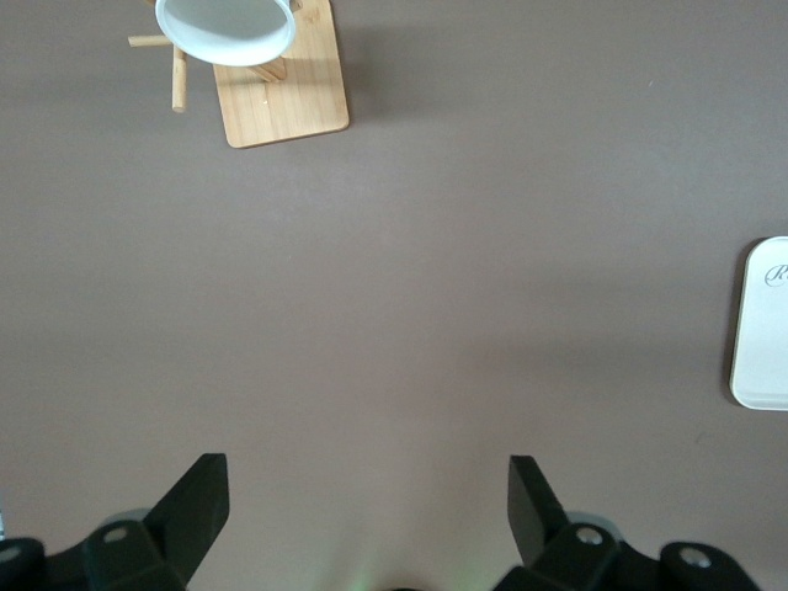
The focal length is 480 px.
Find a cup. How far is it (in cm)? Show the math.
Pixel: (219, 31)
Edges: (164, 33), (294, 33)
Span in pixels = 294 − 164 = 130 px
Real span ≈ 9.4 cm
Depth = focal length × real span / span in pixels = 480 × 9.4 / 130 = 34.7 cm
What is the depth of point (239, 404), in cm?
68.7
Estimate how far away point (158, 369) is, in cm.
68.9
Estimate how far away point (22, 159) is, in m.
0.656
